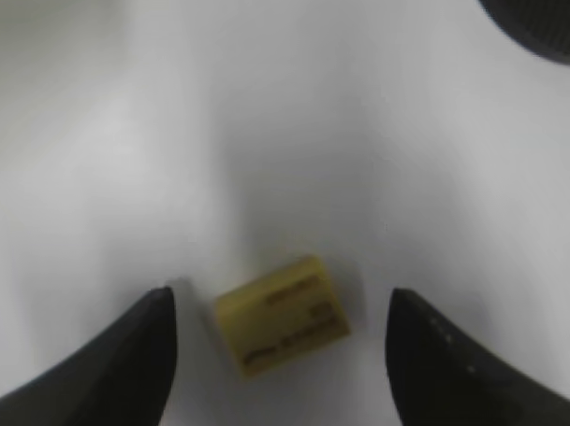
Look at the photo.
The distance from the camera to the erasers is 12.3 centimeters.
Lining my fingers up with the erasers takes a sideways move of 0.1 centimeters right.
